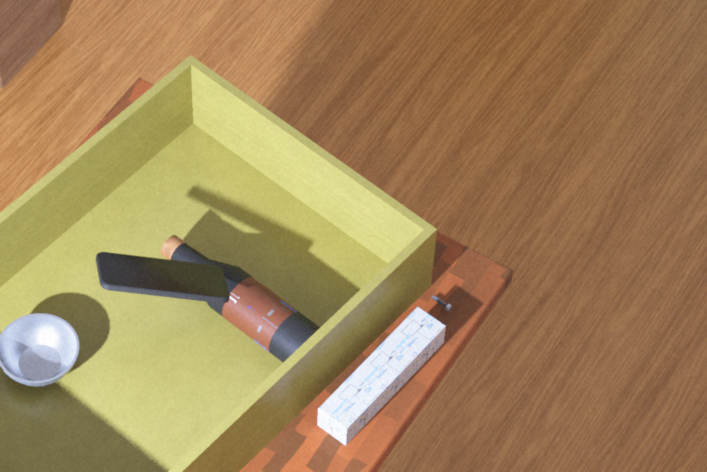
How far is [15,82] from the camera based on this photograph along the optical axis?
4.007 meters

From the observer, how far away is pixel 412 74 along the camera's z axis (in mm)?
4047

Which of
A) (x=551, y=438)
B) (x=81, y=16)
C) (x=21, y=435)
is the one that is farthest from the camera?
(x=81, y=16)

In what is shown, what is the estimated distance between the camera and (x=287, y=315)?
2639 millimetres

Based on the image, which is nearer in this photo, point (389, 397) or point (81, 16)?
point (389, 397)

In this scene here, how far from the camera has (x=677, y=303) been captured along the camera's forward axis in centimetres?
377.4

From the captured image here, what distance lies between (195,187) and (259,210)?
0.088 m

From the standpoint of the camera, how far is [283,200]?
9.223 ft

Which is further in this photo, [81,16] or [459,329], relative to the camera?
[81,16]

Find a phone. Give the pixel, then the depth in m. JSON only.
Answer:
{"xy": [162, 277], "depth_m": 2.615}

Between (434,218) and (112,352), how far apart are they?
4.185 feet

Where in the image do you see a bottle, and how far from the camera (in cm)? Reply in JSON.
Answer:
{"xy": [251, 305], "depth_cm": 264.8}

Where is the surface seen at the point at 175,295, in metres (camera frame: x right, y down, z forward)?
(-0.207, 0.069, 2.595)

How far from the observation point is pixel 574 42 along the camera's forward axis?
4.104 m

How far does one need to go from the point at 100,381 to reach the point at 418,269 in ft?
1.318

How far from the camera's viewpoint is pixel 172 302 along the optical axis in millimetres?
2717

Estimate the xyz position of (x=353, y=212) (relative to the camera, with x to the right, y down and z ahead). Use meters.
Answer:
(0.000, -0.029, 2.737)

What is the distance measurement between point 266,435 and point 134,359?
0.197 metres

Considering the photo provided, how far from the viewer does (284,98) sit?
13.142 feet
